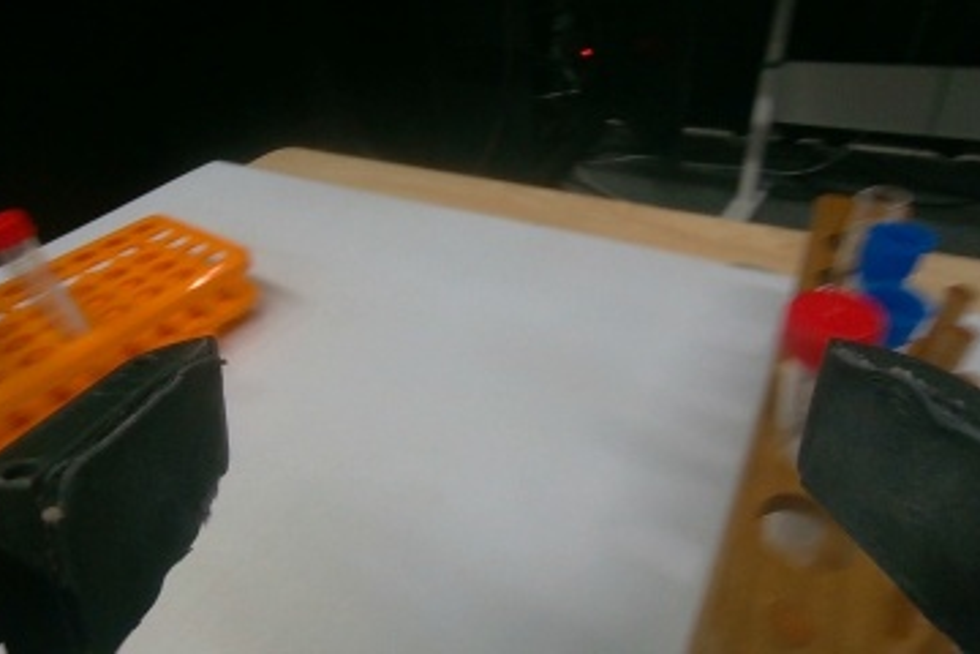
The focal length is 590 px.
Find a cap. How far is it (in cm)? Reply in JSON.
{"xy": [834, 312], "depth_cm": 14.1}
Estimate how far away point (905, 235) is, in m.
0.174
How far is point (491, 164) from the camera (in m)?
1.634
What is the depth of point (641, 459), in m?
0.275
